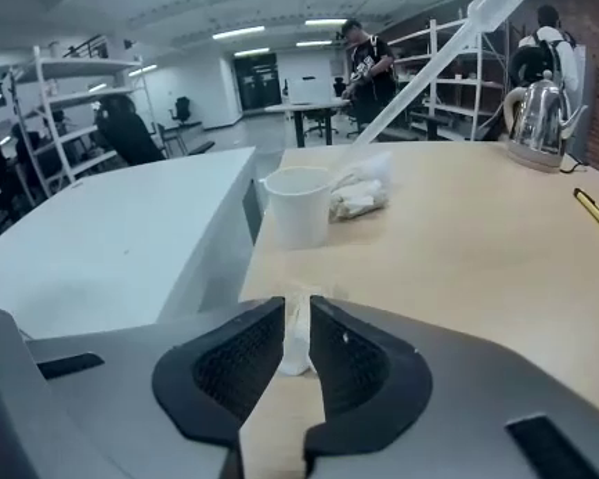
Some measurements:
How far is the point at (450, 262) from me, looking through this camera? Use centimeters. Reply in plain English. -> Seen from the camera, the point at (450, 262) lies at a depth of 18.6 centimeters.
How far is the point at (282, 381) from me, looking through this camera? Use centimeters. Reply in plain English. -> Seen from the camera, the point at (282, 381) lies at a depth of 12.9 centimeters.
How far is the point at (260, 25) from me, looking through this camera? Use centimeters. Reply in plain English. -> Seen from the camera, the point at (260, 25) lies at a depth of 341.5 centimeters.
